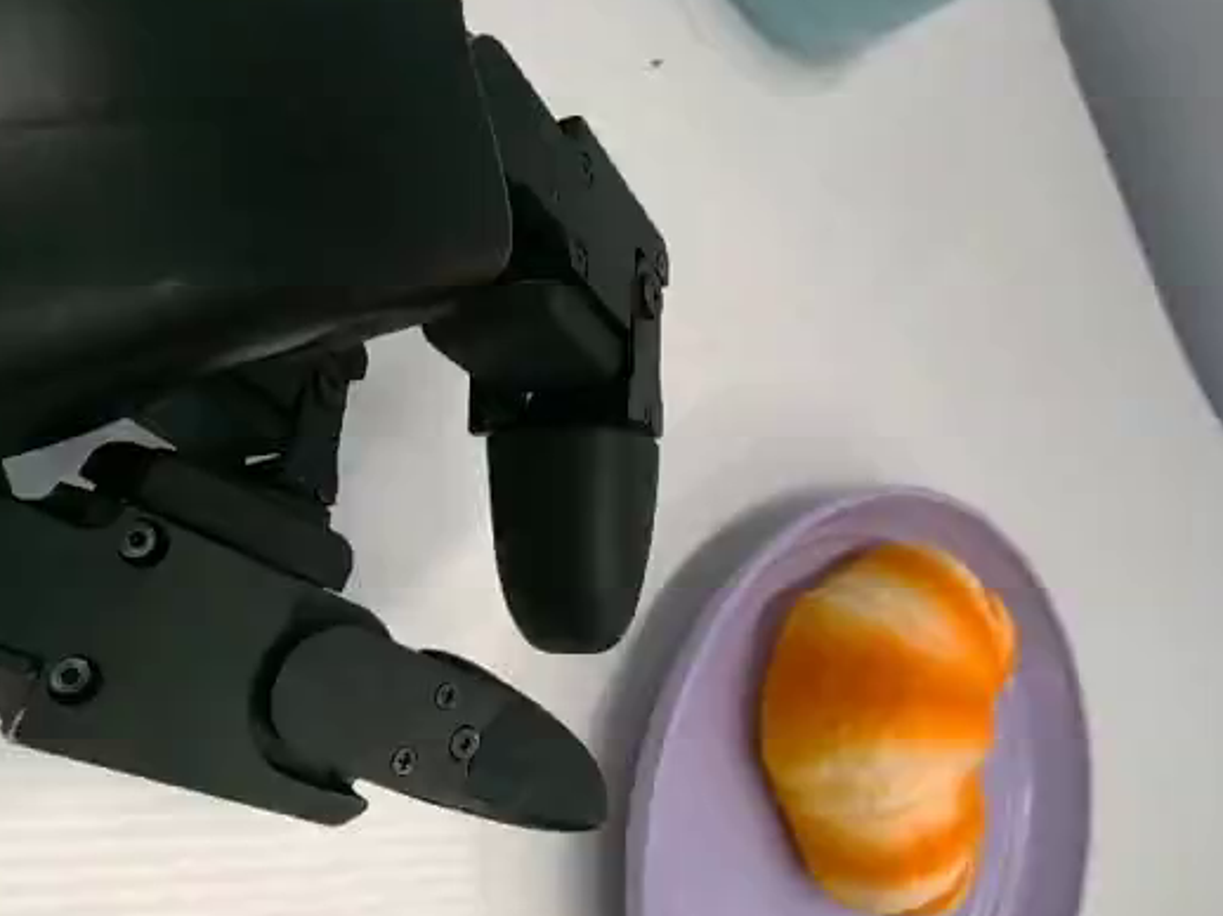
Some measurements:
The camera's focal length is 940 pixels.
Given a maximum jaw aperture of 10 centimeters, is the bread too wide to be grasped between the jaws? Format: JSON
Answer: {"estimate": false}
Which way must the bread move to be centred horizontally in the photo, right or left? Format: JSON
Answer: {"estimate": "left"}
